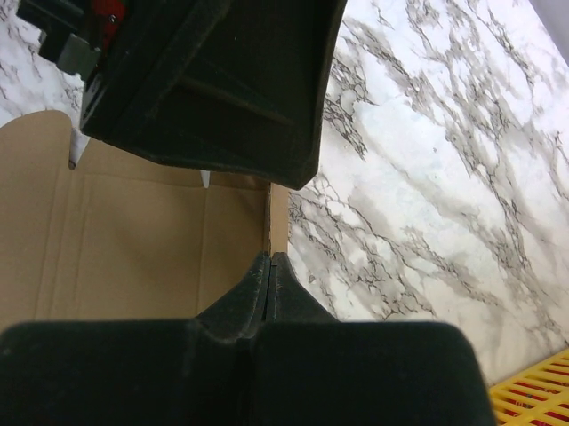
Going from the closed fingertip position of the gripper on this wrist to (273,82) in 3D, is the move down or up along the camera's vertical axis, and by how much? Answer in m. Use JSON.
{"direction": "up", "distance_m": 0.057}

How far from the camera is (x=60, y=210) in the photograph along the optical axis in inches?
9.03

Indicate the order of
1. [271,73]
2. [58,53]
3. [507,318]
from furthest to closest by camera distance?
1. [507,318]
2. [271,73]
3. [58,53]

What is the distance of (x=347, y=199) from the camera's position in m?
0.304

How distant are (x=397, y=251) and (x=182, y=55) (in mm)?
275

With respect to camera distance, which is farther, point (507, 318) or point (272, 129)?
point (507, 318)

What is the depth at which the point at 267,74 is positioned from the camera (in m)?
0.096

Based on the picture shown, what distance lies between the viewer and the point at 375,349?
3.2 cm

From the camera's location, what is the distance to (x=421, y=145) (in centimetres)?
33.8

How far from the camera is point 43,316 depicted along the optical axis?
0.217 meters

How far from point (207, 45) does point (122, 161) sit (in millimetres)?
191

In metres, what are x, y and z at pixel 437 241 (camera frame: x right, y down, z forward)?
(0.141, 0.025, 0.325)

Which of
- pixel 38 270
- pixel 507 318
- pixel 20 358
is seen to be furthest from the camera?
pixel 507 318

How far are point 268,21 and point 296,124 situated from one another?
3.6 centimetres

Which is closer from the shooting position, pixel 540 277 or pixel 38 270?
pixel 38 270

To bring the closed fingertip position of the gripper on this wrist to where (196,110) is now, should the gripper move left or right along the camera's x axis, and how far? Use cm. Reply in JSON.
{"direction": "left", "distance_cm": 1.9}

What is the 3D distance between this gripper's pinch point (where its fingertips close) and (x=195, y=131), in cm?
6.8

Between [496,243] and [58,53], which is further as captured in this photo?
[496,243]

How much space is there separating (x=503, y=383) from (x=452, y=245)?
0.127 meters

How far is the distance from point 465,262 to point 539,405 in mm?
123

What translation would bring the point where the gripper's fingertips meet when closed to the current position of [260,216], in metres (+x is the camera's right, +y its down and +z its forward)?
(-0.014, -0.019, 0.127)

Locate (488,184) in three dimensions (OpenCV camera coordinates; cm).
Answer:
(20.7, -3.2, 35.6)

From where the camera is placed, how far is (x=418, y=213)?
1.061 feet

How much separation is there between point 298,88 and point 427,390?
0.093m

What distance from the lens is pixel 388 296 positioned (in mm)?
300

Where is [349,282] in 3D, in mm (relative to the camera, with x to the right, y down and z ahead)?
(52, 57, 291)

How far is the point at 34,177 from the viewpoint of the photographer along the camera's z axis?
0.225 m
